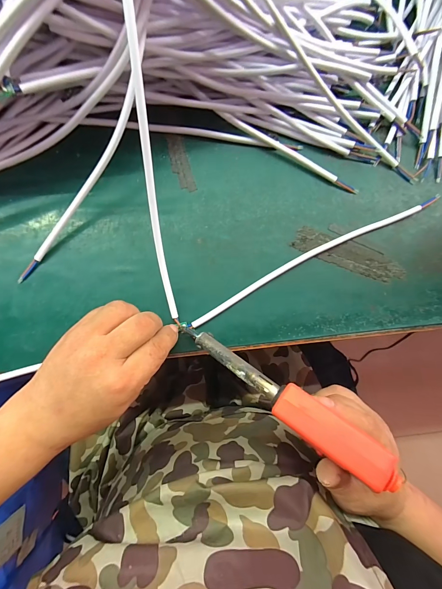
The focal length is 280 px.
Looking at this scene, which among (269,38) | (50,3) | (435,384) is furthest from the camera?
(435,384)

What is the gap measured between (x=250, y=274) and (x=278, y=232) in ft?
0.181

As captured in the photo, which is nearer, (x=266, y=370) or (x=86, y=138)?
(x=86, y=138)

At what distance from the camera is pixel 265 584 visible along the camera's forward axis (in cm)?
19.5

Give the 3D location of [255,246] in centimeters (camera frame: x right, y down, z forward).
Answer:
(3.5, -5.0, 29.3)

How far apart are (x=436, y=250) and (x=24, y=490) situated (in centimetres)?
68.0

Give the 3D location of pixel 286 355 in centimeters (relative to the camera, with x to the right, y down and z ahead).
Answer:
(9.3, 8.8, 40.7)

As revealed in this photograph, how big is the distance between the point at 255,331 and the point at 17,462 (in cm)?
21.3

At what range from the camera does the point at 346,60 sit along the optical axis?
0.981ft

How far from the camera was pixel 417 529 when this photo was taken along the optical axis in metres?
0.257

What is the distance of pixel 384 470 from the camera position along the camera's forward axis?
0.594 ft

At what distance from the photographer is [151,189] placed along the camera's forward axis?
0.723 feet

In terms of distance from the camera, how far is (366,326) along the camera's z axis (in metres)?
0.291

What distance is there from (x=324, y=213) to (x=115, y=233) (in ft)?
0.723

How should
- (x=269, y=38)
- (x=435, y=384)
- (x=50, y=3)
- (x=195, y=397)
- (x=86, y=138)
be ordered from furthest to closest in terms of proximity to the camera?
(x=435, y=384) → (x=195, y=397) → (x=86, y=138) → (x=269, y=38) → (x=50, y=3)

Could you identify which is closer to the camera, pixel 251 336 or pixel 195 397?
pixel 251 336

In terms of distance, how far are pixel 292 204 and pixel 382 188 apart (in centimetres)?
10.5

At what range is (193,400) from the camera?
0.401 metres

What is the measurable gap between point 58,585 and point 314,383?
12.89 inches

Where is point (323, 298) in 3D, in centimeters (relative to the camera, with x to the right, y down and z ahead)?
(10.4, 0.4, 29.0)

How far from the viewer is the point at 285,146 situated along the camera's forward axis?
30.4cm

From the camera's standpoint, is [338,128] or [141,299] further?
[338,128]

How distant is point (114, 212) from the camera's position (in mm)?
289
